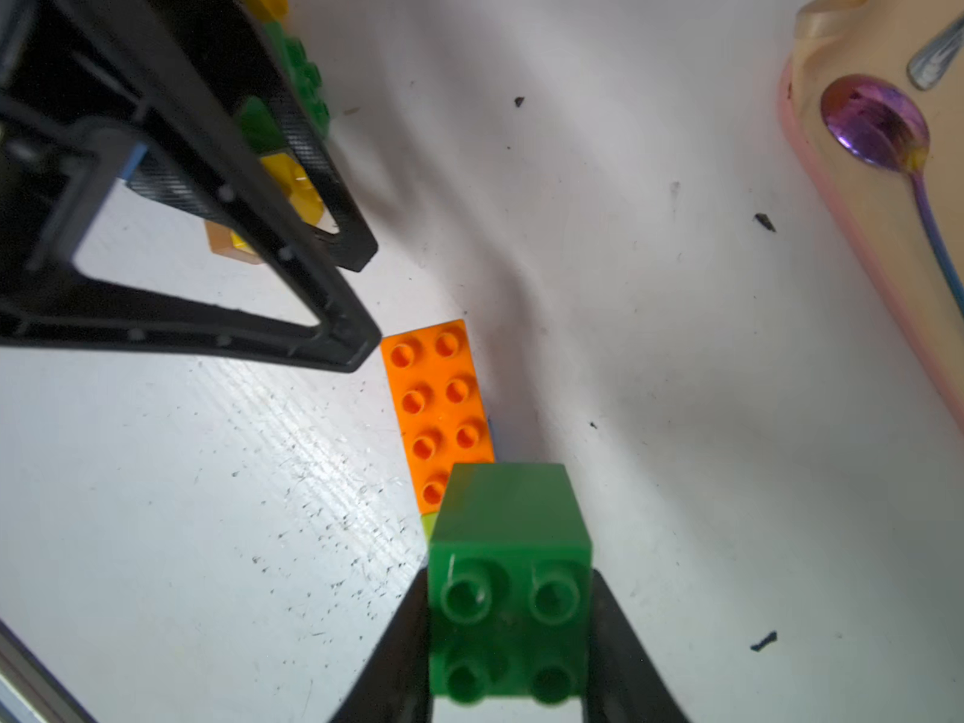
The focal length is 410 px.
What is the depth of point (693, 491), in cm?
21.8
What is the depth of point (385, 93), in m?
0.20
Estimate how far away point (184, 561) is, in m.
0.21
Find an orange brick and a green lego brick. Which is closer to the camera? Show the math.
Orange brick: pixel (432, 378), depth ≈ 14.7 cm
Green lego brick: pixel (508, 581), depth ≈ 7.3 cm
Comparison: 7.3 < 14.7
Answer: green lego brick
